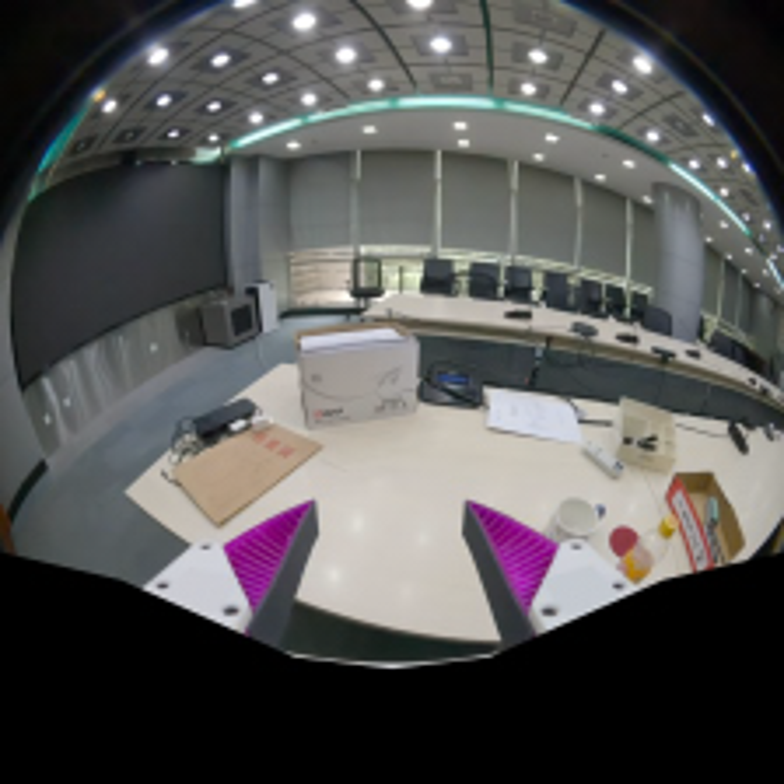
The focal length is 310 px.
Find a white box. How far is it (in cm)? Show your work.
Pixel: (358, 372)
Edge pixels: (302, 379), (416, 364)
Size in pixels = √((416 - 302)² + (379 - 364)²) = 115 px
True size ≈ 30.7 cm
Depth = focal length × true size / size in pixels = 310 × 30.7 / 115 = 82.8 cm
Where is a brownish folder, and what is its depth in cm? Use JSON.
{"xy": [243, 467], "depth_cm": 65.7}
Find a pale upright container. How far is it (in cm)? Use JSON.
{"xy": [642, 435], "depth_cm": 64.3}
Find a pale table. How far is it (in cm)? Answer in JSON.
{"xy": [386, 491], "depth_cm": 62.0}
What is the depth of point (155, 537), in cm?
113.9
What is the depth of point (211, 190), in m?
3.03
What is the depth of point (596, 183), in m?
3.64
